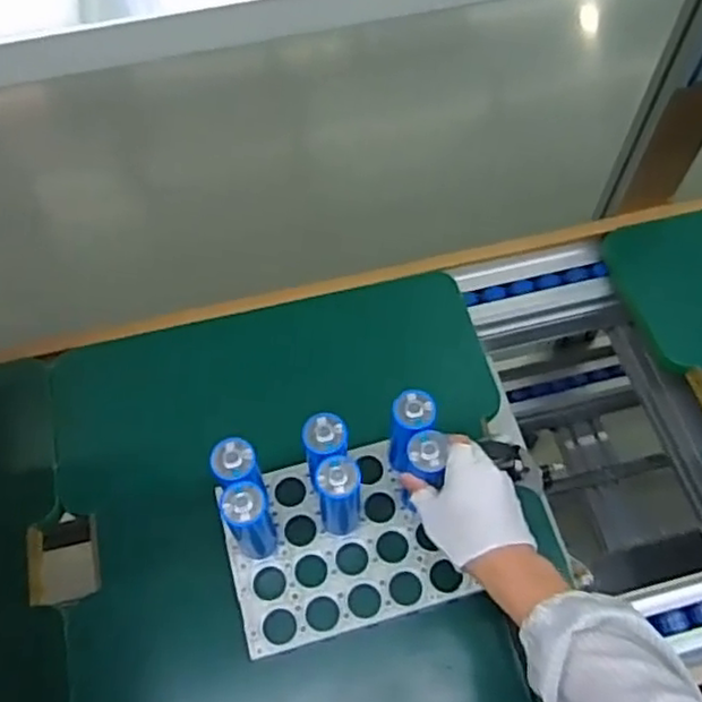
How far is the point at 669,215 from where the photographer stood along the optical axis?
38.96 inches

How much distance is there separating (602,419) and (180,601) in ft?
2.996

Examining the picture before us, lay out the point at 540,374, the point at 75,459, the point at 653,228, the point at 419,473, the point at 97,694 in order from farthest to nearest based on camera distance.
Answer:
the point at 540,374
the point at 653,228
the point at 75,459
the point at 97,694
the point at 419,473

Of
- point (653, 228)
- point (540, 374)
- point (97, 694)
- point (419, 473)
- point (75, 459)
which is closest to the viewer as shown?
point (419, 473)

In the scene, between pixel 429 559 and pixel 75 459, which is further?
pixel 75 459

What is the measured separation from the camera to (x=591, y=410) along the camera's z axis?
1375mm

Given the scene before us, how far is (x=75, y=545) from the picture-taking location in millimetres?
797

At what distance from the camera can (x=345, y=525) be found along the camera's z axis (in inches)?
30.00

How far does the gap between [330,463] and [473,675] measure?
26.2 centimetres

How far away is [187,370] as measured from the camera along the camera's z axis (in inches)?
36.64

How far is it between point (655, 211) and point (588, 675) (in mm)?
666

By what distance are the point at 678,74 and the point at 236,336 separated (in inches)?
23.42

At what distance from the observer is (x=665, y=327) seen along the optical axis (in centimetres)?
92.9

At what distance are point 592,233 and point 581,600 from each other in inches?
23.30

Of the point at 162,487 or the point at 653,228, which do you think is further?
the point at 653,228

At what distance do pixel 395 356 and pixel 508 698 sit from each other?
1.339ft

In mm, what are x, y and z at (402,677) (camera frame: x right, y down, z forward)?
(50, 318, 728)

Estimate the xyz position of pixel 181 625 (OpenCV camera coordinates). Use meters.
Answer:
(-0.176, 0.286, 0.778)

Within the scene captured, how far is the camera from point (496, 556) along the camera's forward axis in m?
0.623

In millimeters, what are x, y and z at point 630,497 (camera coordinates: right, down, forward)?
(499, 262, 1335)

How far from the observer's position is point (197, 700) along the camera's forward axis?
2.465ft

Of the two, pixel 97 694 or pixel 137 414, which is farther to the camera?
pixel 137 414

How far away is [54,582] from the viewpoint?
0.779 m
